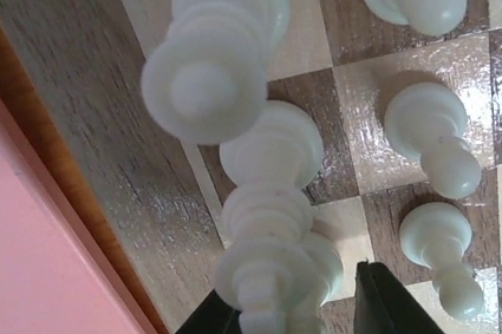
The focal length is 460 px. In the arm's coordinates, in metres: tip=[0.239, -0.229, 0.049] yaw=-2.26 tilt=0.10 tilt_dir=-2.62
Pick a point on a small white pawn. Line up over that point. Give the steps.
Small white pawn: at (435, 233)
Where the gripper would land: (312, 290)
Gap right in the picture ≈ 0.027 m
Gap up in the picture ≈ 0.008 m
Picture right, in the arm's axes = (cos(yaw), sin(yaw)) = (cos(-2.26), sin(-2.26)) = (-0.636, -0.772)
Picture up, in the arm's axes = (-sin(yaw), cos(yaw)) = (0.772, -0.636)
Move = gap right × picture right + gap up × picture up = 0.027 × (-0.636, -0.772) + 0.008 × (0.772, -0.636) = (-0.011, -0.026) m
New position = tip + move = (0.239, -0.229) + (-0.011, -0.026) = (0.228, -0.255) m
Length of the move = √((-0.011)² + (-0.026)²) = 0.028 m
Lined up already (within 0.02 m)? 0.028 ≥ 0.02, so no
